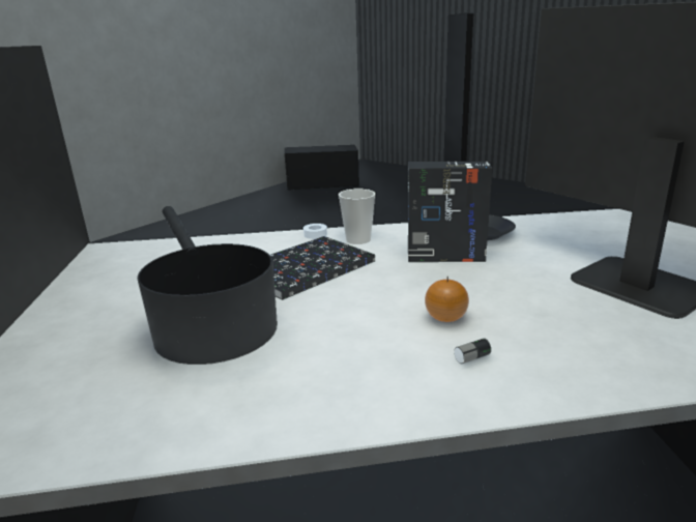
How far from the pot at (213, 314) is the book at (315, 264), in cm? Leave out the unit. 34.4
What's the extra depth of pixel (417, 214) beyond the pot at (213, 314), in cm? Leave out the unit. 30.4
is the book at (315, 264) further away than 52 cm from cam Yes
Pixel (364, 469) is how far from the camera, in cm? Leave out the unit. 154.6
